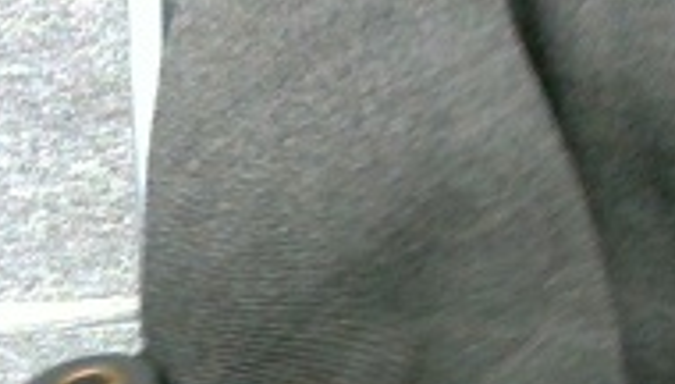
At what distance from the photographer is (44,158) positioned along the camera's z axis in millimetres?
861

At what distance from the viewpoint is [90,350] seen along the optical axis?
0.825 m

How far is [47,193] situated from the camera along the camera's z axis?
2.803 ft

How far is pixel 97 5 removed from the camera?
2.892 feet

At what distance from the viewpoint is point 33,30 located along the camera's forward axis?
88.5 centimetres

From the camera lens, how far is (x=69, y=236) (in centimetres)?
84.4

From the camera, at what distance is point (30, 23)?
0.887 meters

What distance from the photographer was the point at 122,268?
83.2 centimetres
